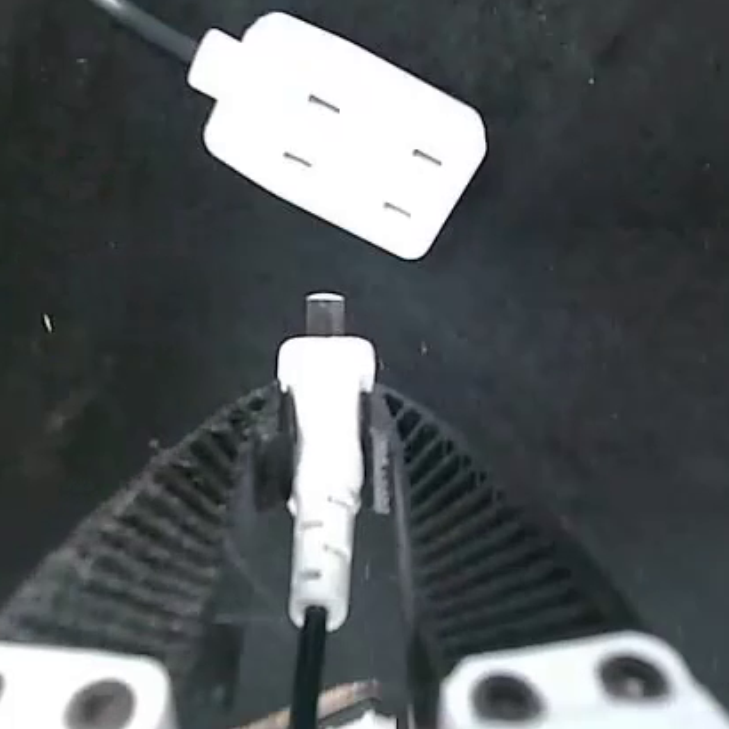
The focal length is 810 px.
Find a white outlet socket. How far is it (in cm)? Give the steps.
Location: (342, 160)
Edges: (193, 55), (459, 196)
Apparent span = sqrt((459 - 193)**2 + (196 - 55)**2) = 301 px
Real span ~ 5.7 cm
Depth = focal length * real span / apparent span = 810 * 5.7 / 301 = 15.3 cm
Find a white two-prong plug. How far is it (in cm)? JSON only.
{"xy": [320, 472], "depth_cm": 11.5}
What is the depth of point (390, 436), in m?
0.12
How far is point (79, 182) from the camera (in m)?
0.18
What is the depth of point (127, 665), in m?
0.07
